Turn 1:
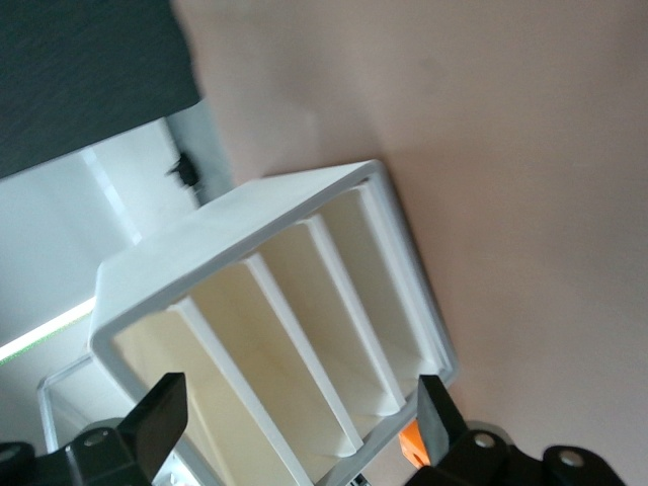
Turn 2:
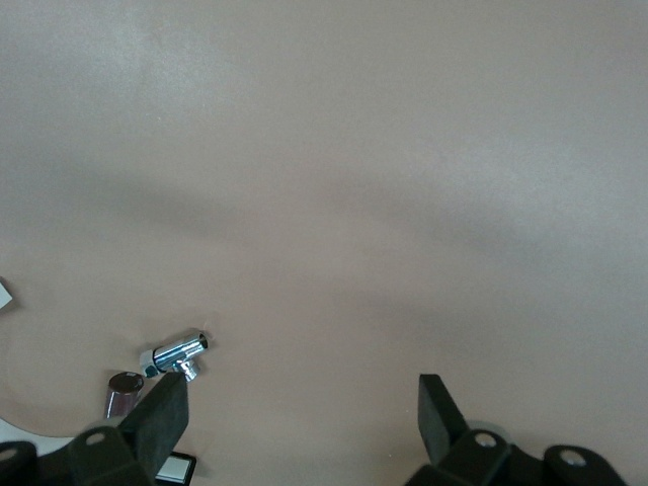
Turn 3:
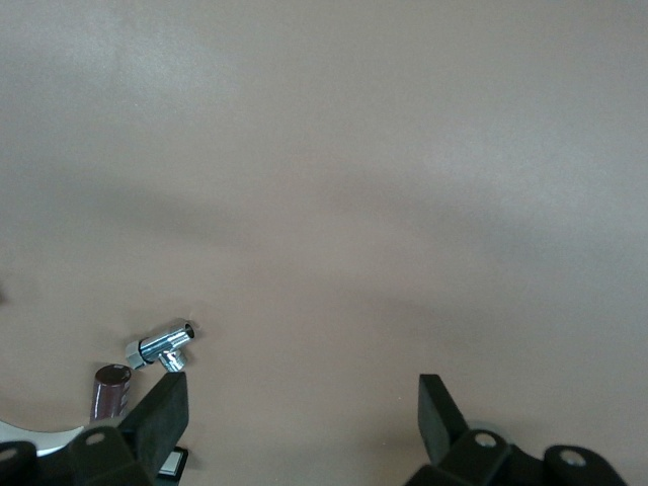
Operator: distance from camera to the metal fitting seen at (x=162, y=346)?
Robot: The camera is 341 mm from the metal fitting seen at (x=162, y=346).
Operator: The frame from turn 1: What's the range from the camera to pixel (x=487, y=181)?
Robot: Depth: 299 mm.
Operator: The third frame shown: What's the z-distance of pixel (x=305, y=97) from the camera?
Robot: Pixel (x=305, y=97) sits about 308 mm away.
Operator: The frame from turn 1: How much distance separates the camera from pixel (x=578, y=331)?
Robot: Roughly 300 mm from the viewpoint.
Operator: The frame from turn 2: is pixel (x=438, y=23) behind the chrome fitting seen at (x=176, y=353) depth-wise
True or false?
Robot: false
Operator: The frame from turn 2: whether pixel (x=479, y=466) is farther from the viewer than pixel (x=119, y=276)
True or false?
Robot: false
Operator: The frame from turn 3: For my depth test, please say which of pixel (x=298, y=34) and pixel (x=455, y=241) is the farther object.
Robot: Pixel (x=455, y=241).
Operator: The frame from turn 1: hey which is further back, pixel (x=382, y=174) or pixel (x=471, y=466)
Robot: Pixel (x=382, y=174) is the more distant one.
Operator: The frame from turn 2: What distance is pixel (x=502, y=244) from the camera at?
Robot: It's roughly 351 mm from the lens.
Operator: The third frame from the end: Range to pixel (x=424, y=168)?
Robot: Around 347 mm.
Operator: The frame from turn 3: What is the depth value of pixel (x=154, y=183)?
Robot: Approximately 320 mm.
